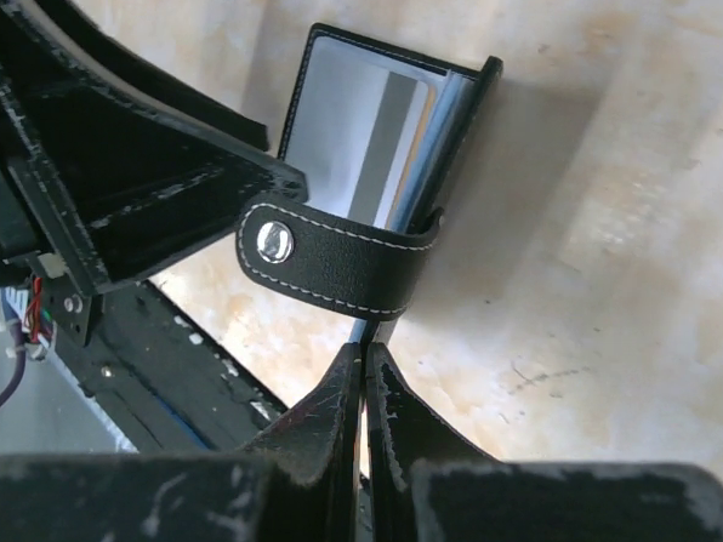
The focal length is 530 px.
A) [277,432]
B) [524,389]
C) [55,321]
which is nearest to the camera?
[277,432]

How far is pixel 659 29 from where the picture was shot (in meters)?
0.15

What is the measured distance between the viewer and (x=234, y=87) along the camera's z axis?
0.876 feet

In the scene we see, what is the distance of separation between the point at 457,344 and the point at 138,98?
142mm

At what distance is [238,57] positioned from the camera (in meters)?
0.26

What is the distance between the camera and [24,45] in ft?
0.46

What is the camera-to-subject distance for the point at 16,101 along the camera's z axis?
14.1 cm

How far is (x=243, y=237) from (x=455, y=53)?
11.9 centimetres

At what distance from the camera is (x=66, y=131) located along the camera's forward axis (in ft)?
0.51

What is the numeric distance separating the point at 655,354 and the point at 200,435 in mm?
260

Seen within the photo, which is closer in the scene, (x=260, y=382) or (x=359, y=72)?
(x=359, y=72)

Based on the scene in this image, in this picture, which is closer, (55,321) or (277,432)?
(277,432)

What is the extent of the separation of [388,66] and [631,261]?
0.378ft

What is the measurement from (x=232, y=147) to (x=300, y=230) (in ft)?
0.25

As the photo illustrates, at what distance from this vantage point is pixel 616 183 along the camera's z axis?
16.7 centimetres

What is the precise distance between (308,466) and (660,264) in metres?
0.14

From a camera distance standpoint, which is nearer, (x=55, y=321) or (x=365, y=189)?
(x=365, y=189)

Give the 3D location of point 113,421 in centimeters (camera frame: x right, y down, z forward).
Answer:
(-17.7, 10.8, 37.7)

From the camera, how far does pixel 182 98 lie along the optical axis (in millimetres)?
222

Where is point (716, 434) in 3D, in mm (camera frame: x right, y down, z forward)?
(112, 52, 159)

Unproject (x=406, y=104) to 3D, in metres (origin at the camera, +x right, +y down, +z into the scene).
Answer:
(0.018, -0.064, 0.202)

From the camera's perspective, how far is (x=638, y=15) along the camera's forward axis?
15.7 cm

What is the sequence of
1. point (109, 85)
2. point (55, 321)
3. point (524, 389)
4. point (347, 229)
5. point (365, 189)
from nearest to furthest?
point (347, 229) < point (109, 85) < point (524, 389) < point (365, 189) < point (55, 321)
